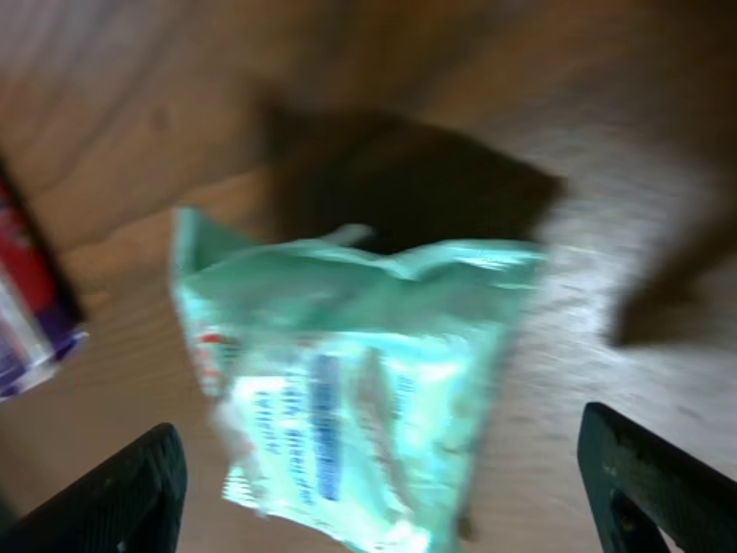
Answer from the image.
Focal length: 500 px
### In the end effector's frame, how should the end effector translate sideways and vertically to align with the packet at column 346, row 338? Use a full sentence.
To line the gripper up with the packet at column 346, row 338 in its own frame, it should move 4 millimeters to the left and 21 millimeters up.

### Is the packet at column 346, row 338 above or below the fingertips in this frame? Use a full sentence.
In the frame, the packet at column 346, row 338 is above the fingertips.

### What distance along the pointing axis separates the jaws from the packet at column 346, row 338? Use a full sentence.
Along the gripper's pointing direction, the packet at column 346, row 338 lies ahead of the fingertips by 8 millimeters.

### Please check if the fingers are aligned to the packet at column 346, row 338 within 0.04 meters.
yes

